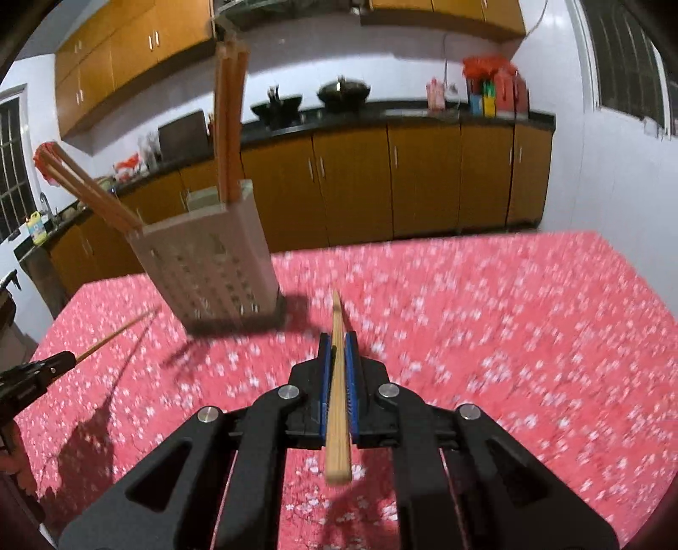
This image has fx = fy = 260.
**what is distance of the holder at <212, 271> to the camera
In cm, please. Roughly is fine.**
22

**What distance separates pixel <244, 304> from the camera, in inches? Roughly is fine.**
10

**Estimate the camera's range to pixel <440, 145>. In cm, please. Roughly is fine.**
118

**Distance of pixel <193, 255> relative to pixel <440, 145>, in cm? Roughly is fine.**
135

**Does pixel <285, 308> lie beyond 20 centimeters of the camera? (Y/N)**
Y

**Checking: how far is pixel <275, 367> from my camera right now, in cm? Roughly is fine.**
23

